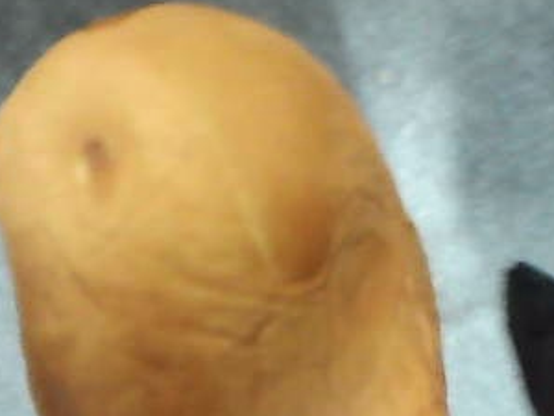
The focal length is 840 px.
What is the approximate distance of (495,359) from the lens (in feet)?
0.540

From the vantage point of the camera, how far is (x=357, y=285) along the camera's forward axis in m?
0.105

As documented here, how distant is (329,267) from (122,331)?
1.02 inches

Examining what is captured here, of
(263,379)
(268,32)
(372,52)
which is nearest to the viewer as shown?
(263,379)

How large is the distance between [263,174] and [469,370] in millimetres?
80

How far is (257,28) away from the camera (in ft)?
0.387

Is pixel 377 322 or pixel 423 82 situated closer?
pixel 377 322

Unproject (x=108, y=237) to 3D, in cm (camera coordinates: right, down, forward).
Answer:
(-2.0, 0.4, 9.9)

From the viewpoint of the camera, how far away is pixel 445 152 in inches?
6.04

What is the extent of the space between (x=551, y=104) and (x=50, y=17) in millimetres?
90

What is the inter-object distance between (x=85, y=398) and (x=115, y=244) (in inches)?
0.72

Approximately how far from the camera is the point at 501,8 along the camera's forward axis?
0.487ft

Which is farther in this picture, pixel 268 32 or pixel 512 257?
pixel 512 257

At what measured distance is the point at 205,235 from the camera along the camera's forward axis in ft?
0.329

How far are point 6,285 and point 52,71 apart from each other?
0.057m

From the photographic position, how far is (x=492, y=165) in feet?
0.508

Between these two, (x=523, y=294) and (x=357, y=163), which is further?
(x=523, y=294)

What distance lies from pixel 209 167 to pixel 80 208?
1.6 cm

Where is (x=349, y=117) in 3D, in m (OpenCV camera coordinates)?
(0.010, -0.013, 0.116)

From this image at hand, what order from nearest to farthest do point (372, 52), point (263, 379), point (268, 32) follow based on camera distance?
point (263, 379), point (268, 32), point (372, 52)

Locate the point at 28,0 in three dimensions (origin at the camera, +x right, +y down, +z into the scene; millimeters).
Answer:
(-42, -35, 139)

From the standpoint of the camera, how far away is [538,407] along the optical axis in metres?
0.128

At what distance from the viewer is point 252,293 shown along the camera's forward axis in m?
0.099
